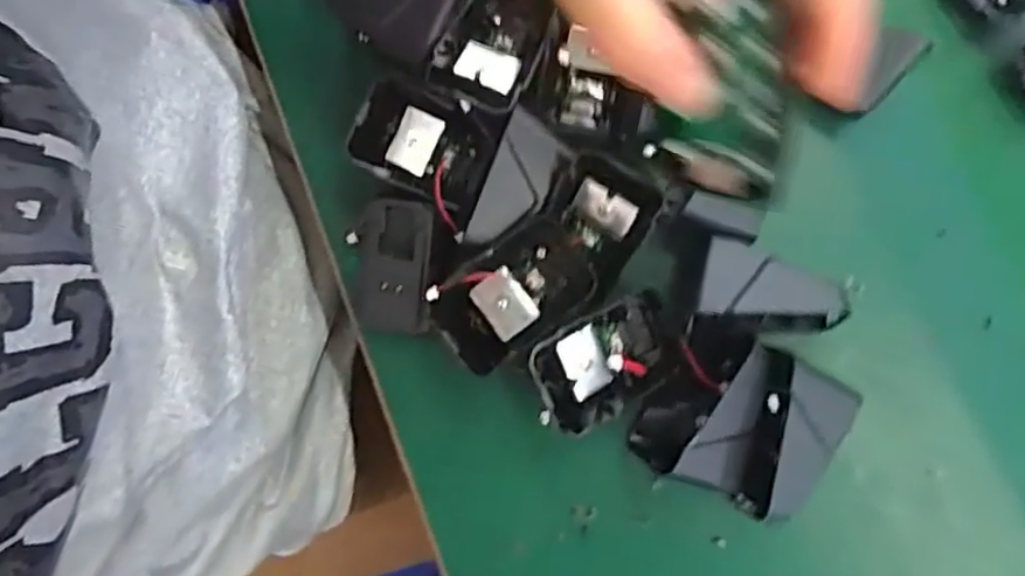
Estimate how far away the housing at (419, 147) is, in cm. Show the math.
Edges: (357, 115), (484, 175)
True span ~ 6.6 cm
Span in pixels = sqrt((484 - 357)**2 + (175 - 115)**2) = 140 px
Focal length ~ 740 px
Distance from the camera = focal length * true span / span in pixels = 740 * 6.6 / 140 = 34.9 cm
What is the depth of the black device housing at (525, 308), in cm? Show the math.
Edges: (444, 341), (585, 248)
True span ~ 7.6 cm
Span in pixels = sqrt((585 - 444)**2 + (341 - 248)**2) = 169 px
Distance from the camera = focal length * true span / span in pixels = 740 * 7.6 / 169 = 33.3 cm
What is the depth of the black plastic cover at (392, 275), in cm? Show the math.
Edges: (397, 198), (387, 334)
True span ~ 6.2 cm
Span in pixels = sqrt((397 - 387)**2 + (334 - 198)**2) = 136 px
Distance from the camera = focal length * true span / span in pixels = 740 * 6.2 / 136 = 33.7 cm
